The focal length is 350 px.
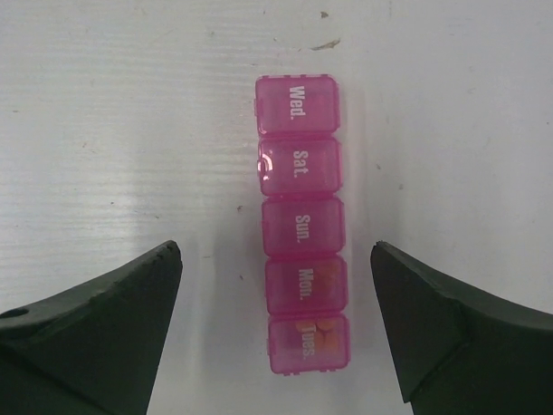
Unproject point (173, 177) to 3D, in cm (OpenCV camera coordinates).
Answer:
(-5.4, -1.6, 18.4)

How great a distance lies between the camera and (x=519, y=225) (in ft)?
0.641

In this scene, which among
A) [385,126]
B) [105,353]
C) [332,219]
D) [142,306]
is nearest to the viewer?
[105,353]

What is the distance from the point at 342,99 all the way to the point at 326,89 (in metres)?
0.026

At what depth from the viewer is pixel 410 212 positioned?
192 mm

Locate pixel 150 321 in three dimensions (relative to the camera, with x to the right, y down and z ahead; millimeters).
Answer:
(-41, 37, 116)

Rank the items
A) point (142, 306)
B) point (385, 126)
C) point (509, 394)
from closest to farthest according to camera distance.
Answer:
point (509, 394), point (142, 306), point (385, 126)

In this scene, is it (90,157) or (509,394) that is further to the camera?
(90,157)

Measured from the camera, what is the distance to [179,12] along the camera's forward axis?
18.2 cm

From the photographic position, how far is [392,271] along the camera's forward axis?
0.407ft

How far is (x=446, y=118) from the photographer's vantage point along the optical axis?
191 millimetres

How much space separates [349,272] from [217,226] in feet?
0.247

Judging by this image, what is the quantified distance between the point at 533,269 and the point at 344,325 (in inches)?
4.67

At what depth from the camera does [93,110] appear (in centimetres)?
18.1

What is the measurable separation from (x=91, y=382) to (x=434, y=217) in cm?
17.5

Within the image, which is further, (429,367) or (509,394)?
(429,367)

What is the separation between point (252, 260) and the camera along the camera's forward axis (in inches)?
7.38

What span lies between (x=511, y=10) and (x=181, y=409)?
283 millimetres

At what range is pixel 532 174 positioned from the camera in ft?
0.640

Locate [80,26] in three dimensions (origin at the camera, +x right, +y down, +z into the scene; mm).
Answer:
(-100, -92, 179)

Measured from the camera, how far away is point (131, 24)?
0.181 metres

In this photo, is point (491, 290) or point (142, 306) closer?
point (142, 306)

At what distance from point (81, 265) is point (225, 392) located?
0.334ft
